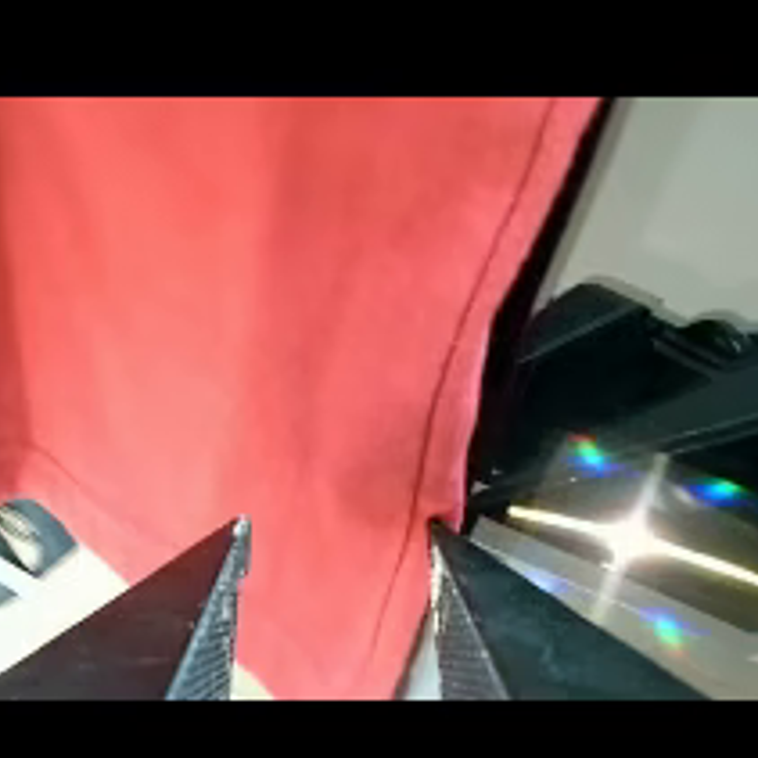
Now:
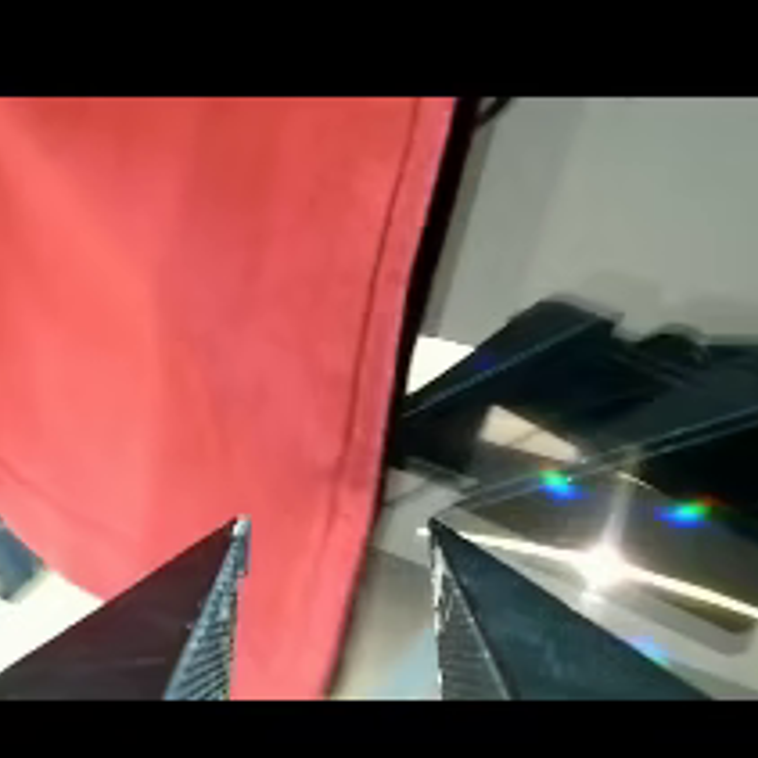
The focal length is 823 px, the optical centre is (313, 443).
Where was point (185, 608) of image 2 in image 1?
on the gripper
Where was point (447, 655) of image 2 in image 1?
on the gripper
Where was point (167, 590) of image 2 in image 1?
on the gripper
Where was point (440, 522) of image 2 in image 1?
moved
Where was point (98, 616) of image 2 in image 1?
on the gripper
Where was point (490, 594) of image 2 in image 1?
on the gripper
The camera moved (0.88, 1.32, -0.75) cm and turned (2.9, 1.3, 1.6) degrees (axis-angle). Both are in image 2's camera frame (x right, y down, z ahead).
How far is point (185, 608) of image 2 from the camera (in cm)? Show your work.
In image 1: it moves with the camera, so can't triangulate
Depth ≈ 12.6 cm
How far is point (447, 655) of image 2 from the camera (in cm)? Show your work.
In image 1: it moves with the camera, so can't triangulate
Depth ≈ 15.3 cm
